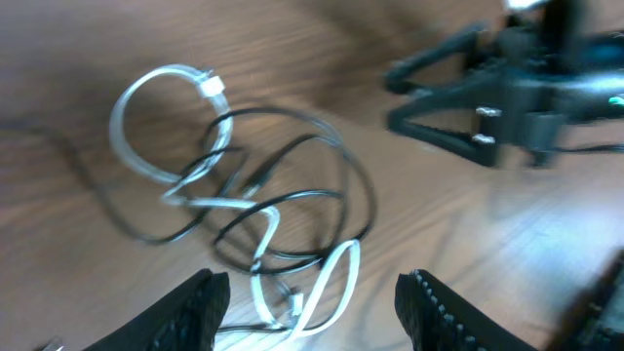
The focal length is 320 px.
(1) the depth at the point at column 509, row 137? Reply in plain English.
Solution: Approximately 190 millimeters.
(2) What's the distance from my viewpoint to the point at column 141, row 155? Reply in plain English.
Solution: Roughly 261 millimeters.
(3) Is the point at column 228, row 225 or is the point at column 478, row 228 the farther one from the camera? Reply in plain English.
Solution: Probably the point at column 478, row 228.
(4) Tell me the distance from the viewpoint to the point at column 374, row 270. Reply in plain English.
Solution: Close to 316 millimeters.
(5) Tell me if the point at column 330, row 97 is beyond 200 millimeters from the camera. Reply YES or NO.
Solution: YES
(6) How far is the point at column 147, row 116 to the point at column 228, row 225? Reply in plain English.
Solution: 117 millimeters or so.
